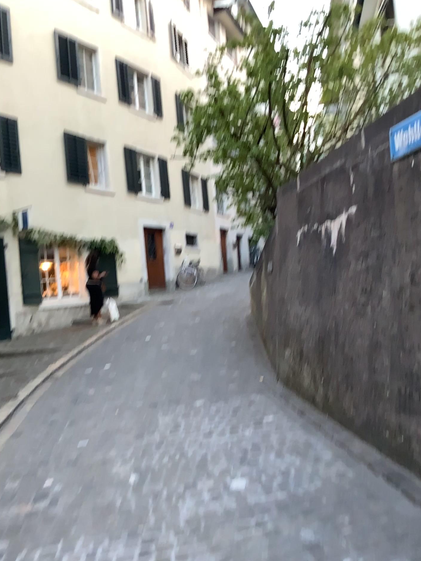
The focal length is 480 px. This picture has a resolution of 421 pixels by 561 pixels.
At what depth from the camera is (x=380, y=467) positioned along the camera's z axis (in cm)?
307

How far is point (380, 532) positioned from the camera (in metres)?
2.45

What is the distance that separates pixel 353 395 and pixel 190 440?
1.40 metres

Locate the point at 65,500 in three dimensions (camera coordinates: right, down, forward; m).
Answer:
(-0.96, 1.46, 3.17)

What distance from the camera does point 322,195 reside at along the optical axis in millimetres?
4159

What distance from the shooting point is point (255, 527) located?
261 cm

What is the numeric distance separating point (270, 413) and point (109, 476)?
1605 mm

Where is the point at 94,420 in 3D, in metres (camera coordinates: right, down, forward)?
(-1.17, 1.41, 4.80)

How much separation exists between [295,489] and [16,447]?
2.67 m

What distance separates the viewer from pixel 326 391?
13.1 ft

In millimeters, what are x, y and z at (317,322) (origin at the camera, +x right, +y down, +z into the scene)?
(939, 368, 4170)

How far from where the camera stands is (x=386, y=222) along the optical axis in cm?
319

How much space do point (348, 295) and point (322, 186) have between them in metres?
1.07

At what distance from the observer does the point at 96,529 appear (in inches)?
108

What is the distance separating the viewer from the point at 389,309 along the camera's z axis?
3.15 metres

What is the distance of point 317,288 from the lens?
422 centimetres

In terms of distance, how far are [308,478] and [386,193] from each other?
6.41 ft

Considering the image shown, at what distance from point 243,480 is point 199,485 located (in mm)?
299
